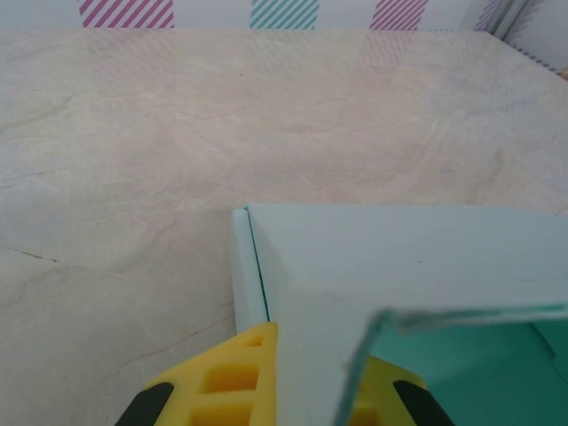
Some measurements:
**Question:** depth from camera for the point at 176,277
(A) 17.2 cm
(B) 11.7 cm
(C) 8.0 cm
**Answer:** A

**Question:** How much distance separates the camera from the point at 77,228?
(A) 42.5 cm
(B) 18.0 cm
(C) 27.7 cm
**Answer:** B

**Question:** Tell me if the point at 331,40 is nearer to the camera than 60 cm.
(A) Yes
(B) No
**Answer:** A

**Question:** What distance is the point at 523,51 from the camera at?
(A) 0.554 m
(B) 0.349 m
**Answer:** A

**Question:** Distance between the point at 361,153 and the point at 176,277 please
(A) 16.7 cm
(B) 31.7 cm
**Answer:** A

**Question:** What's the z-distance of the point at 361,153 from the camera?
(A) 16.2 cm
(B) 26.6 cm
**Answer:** B

